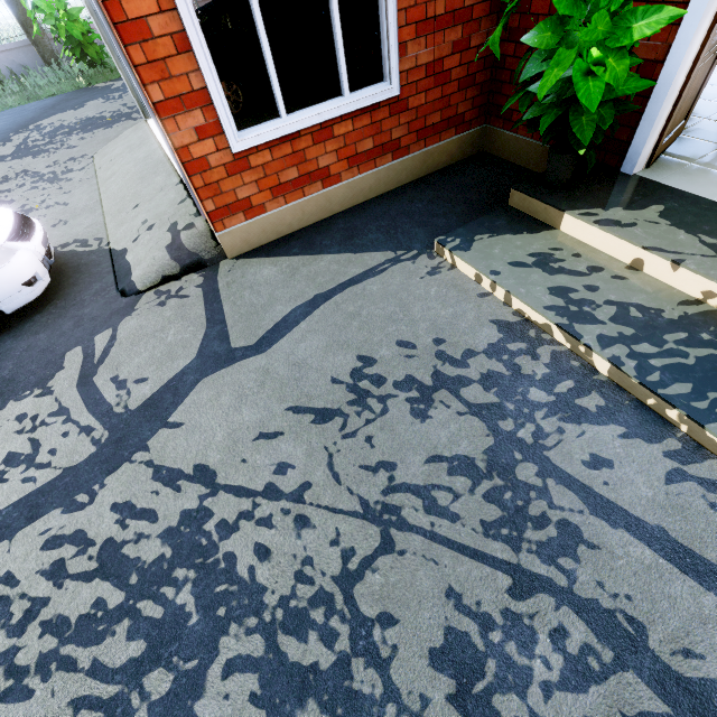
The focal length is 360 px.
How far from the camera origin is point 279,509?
2.36 metres

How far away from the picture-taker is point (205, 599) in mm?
2088

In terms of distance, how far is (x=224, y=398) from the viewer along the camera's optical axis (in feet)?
9.83

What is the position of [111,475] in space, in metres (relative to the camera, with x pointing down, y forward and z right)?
(0.88, 2.68, -1.85)

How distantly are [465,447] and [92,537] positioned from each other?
2.59 meters

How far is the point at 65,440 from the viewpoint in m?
2.94

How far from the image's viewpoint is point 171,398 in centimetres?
307

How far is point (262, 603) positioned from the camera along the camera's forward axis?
2.04 m

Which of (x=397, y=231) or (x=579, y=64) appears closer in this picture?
(x=579, y=64)

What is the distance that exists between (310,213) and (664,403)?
395 cm

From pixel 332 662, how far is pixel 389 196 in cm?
471

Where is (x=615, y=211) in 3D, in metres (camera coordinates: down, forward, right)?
(-1.35, 3.29, 2.36)

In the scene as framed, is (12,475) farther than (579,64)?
Yes

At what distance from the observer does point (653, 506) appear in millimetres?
2074

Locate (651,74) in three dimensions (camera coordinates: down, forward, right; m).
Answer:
(-2.50, 3.16, 2.58)

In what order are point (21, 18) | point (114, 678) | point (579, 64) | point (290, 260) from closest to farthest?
point (114, 678), point (579, 64), point (290, 260), point (21, 18)

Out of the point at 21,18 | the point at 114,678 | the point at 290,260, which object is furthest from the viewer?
the point at 21,18

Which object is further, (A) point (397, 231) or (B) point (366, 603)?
(A) point (397, 231)

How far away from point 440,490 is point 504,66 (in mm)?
4930

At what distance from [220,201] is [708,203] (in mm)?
4645

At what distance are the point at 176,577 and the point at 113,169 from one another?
23.3 feet

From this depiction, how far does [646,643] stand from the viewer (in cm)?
172

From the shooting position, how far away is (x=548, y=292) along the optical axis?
304 cm
